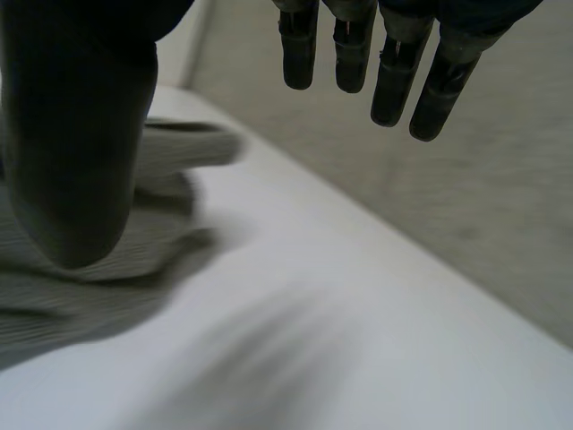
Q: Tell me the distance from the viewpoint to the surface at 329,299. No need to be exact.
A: 41 cm.
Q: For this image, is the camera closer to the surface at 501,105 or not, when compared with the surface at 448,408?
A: No.
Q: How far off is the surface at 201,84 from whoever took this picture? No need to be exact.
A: 92 cm.
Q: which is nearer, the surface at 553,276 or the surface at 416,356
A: The surface at 416,356.
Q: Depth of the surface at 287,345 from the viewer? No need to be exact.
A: 33 cm.
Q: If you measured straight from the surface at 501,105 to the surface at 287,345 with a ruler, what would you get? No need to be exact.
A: 50 cm.
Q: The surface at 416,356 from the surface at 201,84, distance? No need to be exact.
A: 81 cm.
